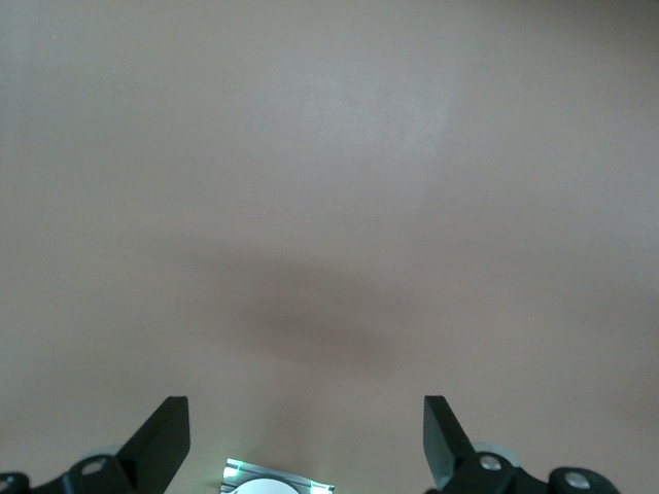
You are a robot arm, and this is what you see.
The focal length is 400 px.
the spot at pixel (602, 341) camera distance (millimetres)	639
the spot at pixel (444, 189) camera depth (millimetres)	595
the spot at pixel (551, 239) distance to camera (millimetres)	608
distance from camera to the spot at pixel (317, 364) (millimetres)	655
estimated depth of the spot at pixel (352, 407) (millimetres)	669
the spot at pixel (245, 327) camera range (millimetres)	644
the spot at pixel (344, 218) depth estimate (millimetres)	606
